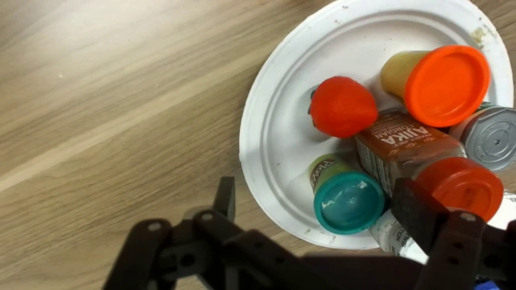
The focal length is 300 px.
The camera is separated from the orange-lidded tub seen at (443, 84) by 18.7 cm.
The estimated width of the red strawberry seen at (342, 106) is 4.0 cm.
Of the teal-lidded tub seen at (348, 203) and the red strawberry seen at (342, 106), the lower depth value goes to the red strawberry.
Taking depth into account, the red-capped jar seen at (407, 140) and the orange-lidded tub seen at (443, 84) are 4.2 cm apart.
